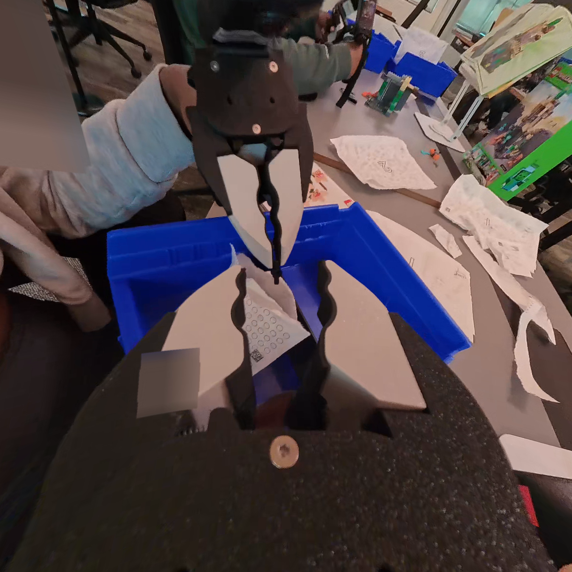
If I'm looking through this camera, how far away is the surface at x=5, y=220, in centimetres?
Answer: Close to 21.4 cm.
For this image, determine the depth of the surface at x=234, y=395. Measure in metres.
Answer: That's 0.071 m.
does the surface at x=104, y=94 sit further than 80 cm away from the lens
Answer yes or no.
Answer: Yes.
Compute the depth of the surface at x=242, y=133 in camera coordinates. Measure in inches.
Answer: Depth: 6.7 in.
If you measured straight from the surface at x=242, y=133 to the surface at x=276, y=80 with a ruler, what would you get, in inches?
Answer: Close to 1.8 in.
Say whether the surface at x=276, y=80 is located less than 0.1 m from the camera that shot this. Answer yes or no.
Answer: No.
